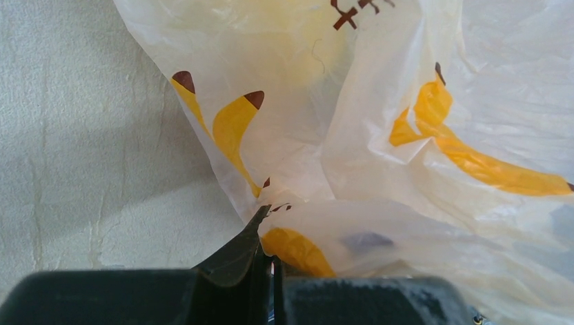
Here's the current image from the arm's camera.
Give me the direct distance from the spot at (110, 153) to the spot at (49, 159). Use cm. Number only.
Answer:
2.2
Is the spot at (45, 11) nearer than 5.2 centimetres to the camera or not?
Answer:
no
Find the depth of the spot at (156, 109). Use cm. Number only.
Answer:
14.1
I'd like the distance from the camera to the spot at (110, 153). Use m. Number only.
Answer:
0.137
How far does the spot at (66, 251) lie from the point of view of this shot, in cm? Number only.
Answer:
14.4
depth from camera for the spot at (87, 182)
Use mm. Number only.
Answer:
137
